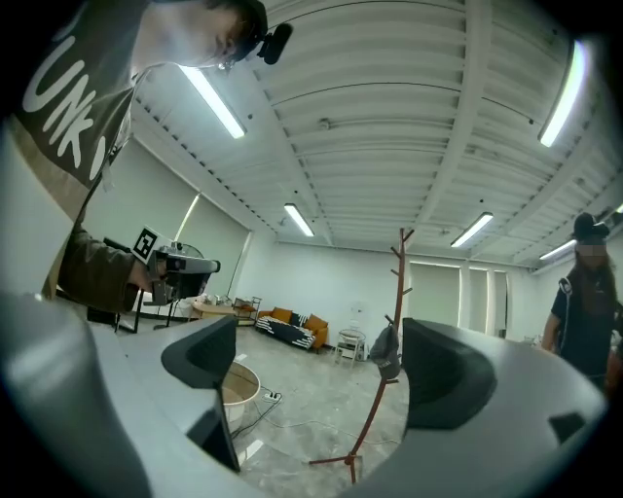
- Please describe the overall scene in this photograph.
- The photograph shows a spacious indoor room with a ribbed ceiling, strip lights and a grey floor, seen through a wide-angle lens with gripper jaws in the foreground. A person on the left holds a device bearing a black-and-white square marker, while another person stands on the right. A branched rack with an item hanging from it stands near the centre, and a sofa with cushions is visible in the background.
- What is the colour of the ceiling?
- White
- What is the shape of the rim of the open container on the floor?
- Round
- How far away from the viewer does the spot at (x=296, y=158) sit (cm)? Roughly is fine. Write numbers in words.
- one hundred eighty-five centimetres
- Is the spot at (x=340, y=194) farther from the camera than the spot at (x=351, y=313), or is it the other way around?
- the spot at (x=351, y=313)
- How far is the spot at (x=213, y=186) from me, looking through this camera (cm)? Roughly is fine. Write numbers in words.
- two hundred sixty-one centimetres
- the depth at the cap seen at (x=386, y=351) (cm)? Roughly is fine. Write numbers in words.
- sixty centimetres
